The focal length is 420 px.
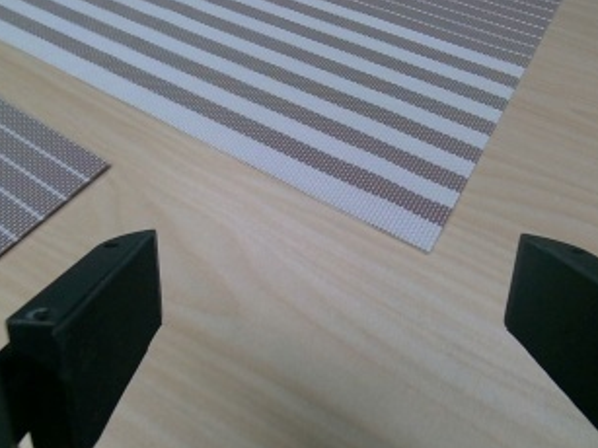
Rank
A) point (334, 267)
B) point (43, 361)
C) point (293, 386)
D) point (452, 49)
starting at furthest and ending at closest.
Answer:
point (452, 49), point (334, 267), point (293, 386), point (43, 361)

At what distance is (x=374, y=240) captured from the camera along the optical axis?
0.601 ft

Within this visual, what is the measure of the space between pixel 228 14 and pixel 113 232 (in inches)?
7.12

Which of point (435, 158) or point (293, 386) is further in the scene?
point (435, 158)

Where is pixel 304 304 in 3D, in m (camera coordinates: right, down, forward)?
(0.002, 0.031, 0.164)

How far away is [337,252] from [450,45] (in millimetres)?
176

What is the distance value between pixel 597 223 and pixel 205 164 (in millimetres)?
184

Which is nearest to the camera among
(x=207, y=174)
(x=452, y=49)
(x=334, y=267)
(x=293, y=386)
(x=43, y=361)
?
(x=43, y=361)

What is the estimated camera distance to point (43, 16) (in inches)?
10.71

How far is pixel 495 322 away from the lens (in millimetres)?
164

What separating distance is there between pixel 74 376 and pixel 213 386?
0.089 meters

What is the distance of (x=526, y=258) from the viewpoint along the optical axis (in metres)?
0.091

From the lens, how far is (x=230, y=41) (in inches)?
10.42

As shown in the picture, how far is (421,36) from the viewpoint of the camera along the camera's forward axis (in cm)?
27.7

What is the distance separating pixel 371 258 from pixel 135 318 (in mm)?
114

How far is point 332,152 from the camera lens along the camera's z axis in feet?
0.694

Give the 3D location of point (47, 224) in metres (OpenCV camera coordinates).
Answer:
(-0.110, 0.000, 0.181)

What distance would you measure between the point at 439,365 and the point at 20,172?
0.202 meters

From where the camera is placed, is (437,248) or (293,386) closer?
(293,386)

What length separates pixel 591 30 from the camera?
289mm

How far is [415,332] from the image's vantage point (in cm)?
16.0

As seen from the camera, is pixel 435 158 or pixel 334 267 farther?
pixel 435 158

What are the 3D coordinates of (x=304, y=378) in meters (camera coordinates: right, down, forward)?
(0.002, 0.054, 0.149)
